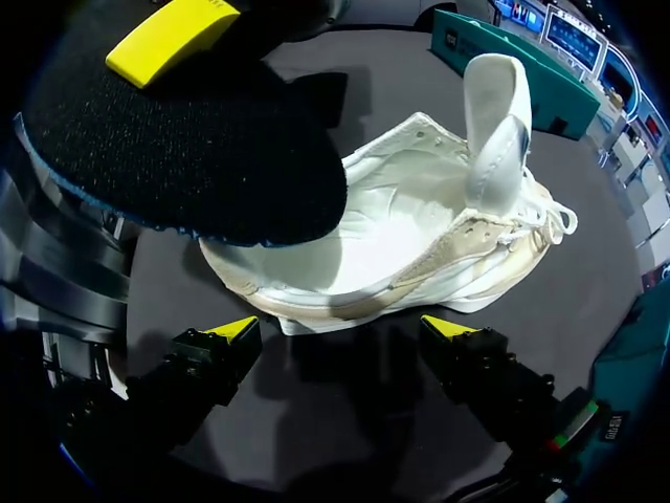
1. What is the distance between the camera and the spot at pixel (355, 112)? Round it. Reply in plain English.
The spot at pixel (355, 112) is at a depth of 28 centimeters.
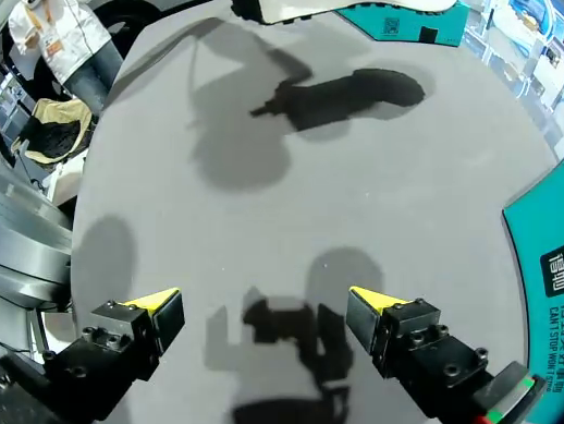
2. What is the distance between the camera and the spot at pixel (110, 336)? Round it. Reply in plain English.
The spot at pixel (110, 336) is at a depth of 5 centimeters.
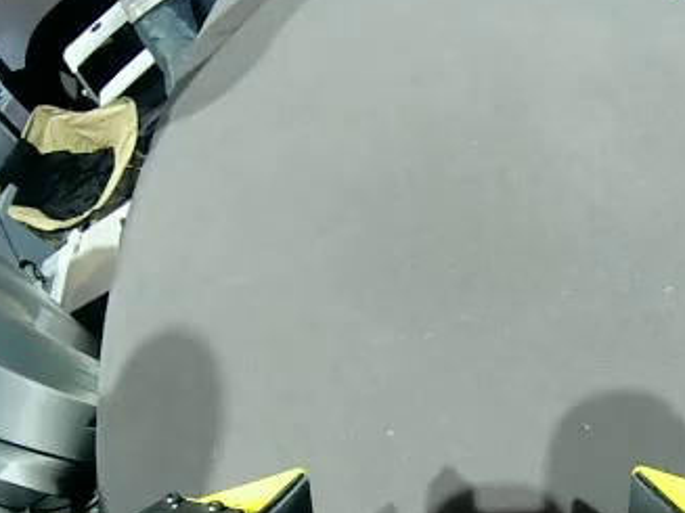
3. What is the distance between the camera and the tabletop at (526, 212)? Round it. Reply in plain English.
The tabletop at (526, 212) is at a depth of 25 centimeters.
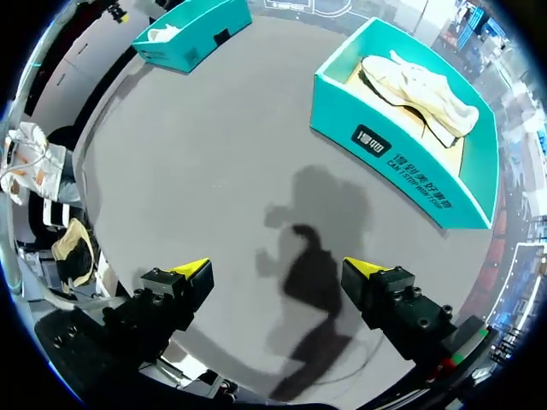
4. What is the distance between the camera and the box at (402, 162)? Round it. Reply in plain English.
The box at (402, 162) is at a depth of 22 centimeters.
